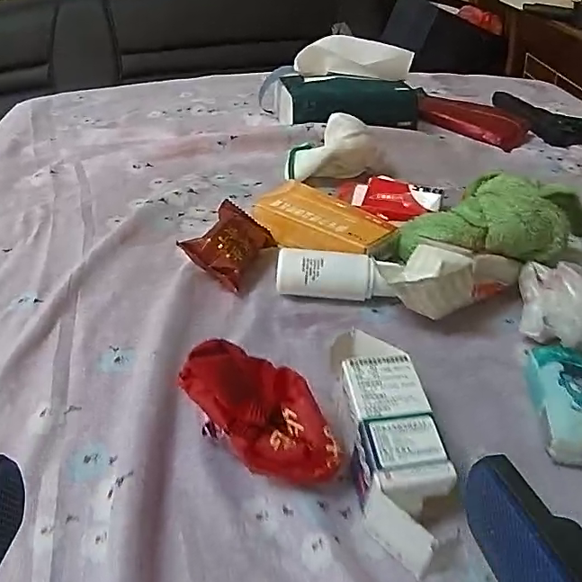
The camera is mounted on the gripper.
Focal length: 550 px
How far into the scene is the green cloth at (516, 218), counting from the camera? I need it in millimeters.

324 mm.

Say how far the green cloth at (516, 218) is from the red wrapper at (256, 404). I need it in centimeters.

20.8 cm.

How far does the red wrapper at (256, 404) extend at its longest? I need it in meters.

0.088 m.

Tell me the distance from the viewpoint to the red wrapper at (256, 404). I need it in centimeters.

26.1 cm.

